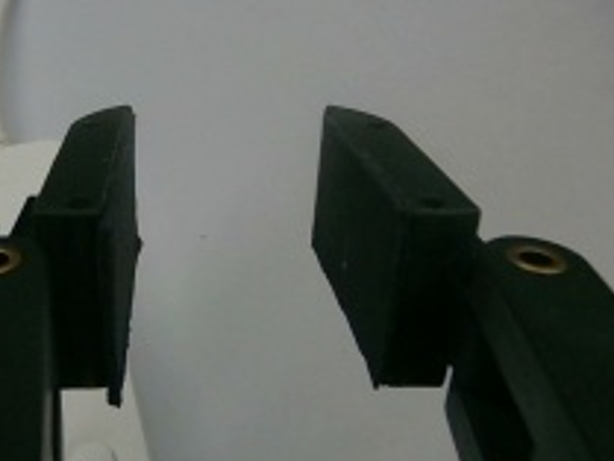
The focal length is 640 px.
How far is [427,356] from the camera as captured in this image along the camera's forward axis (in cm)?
9.1

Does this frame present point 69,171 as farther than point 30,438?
Yes

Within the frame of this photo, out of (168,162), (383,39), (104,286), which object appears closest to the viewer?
(104,286)

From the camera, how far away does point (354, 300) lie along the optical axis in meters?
0.099

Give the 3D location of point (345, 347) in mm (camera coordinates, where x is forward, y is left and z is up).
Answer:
(245, -13, -43)

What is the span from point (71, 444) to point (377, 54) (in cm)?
25.4

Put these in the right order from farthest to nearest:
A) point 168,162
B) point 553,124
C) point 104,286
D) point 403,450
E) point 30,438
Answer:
point 553,124, point 168,162, point 403,450, point 104,286, point 30,438

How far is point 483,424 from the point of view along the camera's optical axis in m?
0.081

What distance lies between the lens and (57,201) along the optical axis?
0.257ft

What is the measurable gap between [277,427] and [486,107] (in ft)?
0.632

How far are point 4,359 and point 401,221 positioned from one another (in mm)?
49

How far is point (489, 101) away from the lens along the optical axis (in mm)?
334

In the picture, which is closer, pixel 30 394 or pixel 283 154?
pixel 30 394

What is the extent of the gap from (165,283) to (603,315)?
198 mm

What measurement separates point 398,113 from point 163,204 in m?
0.125

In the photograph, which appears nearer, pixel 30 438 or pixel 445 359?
pixel 30 438

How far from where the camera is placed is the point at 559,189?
30.3 centimetres

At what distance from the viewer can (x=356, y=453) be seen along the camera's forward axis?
8.79 inches

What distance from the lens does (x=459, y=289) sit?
0.086 metres

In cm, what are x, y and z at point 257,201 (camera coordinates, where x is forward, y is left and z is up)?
(28.1, 2.3, 1.3)

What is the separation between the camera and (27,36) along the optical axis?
12.94 inches

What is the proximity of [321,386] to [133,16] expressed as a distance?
0.773 ft

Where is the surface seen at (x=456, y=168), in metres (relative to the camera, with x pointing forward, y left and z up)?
(0.304, -0.066, 0.028)
